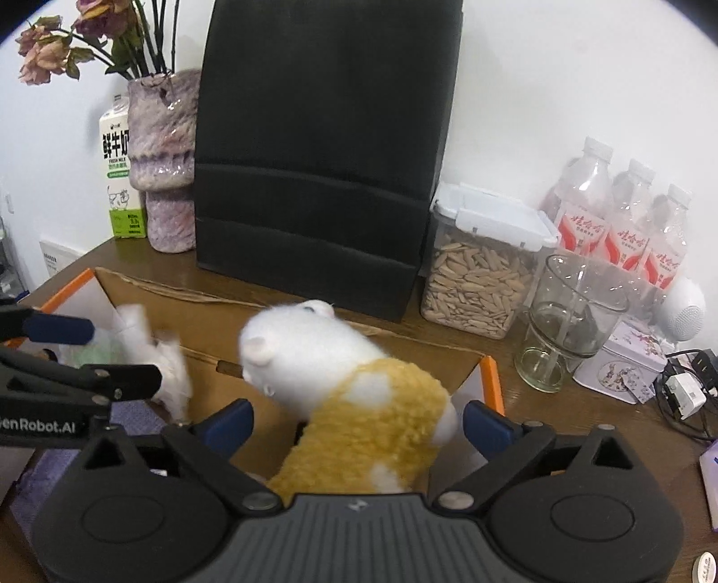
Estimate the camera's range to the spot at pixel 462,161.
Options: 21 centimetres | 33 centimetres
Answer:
33 centimetres
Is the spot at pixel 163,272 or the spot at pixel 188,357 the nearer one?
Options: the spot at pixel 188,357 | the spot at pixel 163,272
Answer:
the spot at pixel 188,357
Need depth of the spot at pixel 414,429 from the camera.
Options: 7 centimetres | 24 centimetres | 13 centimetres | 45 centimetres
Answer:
13 centimetres
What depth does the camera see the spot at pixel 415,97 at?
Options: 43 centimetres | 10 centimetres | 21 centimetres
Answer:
21 centimetres
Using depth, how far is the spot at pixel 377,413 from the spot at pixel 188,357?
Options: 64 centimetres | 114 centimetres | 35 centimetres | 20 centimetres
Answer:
20 centimetres
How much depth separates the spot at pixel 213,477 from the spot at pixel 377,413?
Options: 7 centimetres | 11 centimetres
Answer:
7 centimetres
